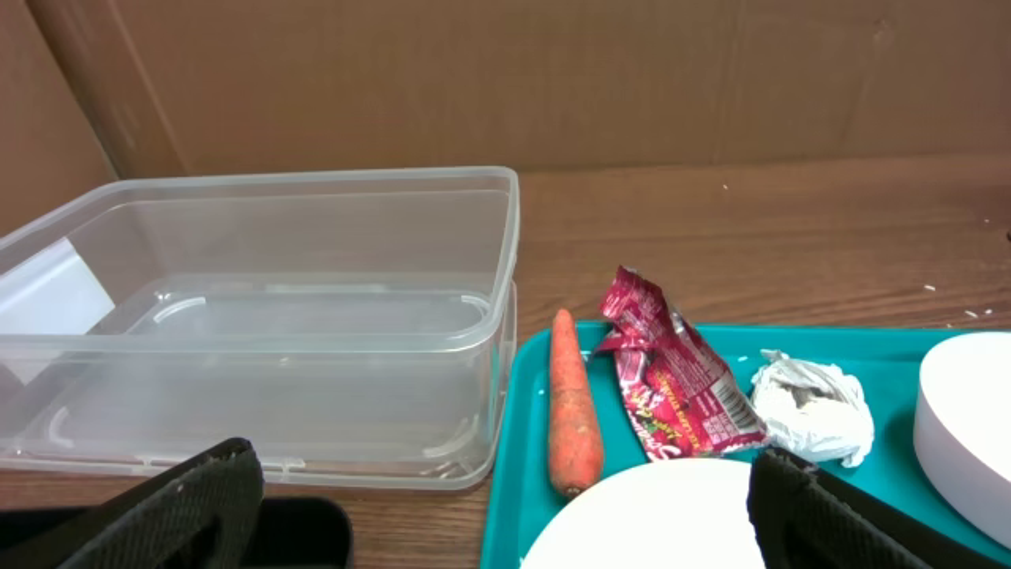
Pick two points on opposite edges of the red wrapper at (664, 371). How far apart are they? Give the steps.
Real size: about 5.8 cm
Edge pixels: (622, 398), (708, 345)
Apparent size = sqrt((708 - 622)^2 + (398 - 345)^2) = 101 px
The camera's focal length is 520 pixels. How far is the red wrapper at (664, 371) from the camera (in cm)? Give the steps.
Distance from the camera = focal length * real size / apparent size = 520 * 5.8 / 101 = 29.9 cm
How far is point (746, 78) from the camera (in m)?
0.545
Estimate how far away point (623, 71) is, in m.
0.548
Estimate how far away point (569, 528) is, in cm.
22.9
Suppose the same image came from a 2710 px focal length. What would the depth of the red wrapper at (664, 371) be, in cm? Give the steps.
Distance from the camera = focal length * real size / apparent size = 2710 * 5.8 / 101 = 155.6 cm
